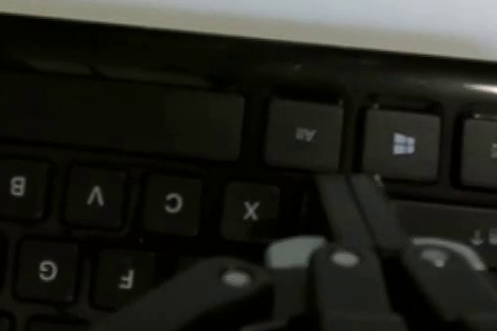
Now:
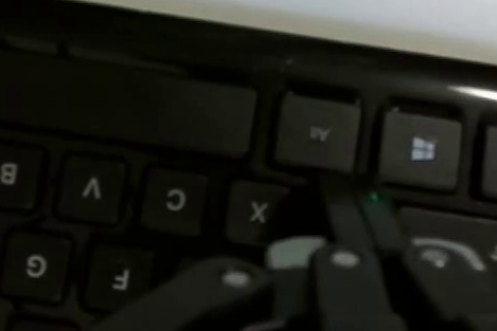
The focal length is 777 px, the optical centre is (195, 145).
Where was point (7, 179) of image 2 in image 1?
[17, 191]
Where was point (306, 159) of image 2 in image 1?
[294, 159]
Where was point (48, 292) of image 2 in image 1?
[60, 294]
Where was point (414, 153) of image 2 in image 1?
[396, 148]
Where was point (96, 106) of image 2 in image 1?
[96, 119]
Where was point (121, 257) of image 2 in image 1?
[125, 258]
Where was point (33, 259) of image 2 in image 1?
[44, 264]
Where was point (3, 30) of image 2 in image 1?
[6, 52]
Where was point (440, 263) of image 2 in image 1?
on the gripper
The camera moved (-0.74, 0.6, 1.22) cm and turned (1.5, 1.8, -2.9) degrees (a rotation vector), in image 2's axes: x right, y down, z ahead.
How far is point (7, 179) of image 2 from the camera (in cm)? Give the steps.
Same point in image 1: (17, 191)
Lens distortion: small
With the camera's turn undone = (17, 191) rotated by (-1.5, -1.8, 2.9) degrees = (-12, 202)
Parallax in y = 202 - 179 = 23 px
Pixels from centre = 202 - 145 = 57 px
Depth = (focal length × move down - pixels from centre × move ahead) / parallax = (777 × 0.6 - 57 × 1.22) / 23 = (466.2 - 69.54) / 23 = 396.66 / 23 = 17.2 cm
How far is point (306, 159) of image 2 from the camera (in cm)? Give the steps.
Same point in image 1: (294, 159)
Lens distortion: small
With the camera's turn undone = (294, 159) rotated by (-1.5, -1.8, 2.9) degrees = (268, 184)
Parallax in x = 268 - 306 = -38 px
Pixels from centre = 268 - 195 = 73 px
Depth = (focal length × move right - pixels from centre × move ahead) / parallax = (777 × (-0.74) - 73 × 1.22) / (-38) = (-574.98 - 89.06) / (-38) = -664.04 / (-38) = 17.5 cm
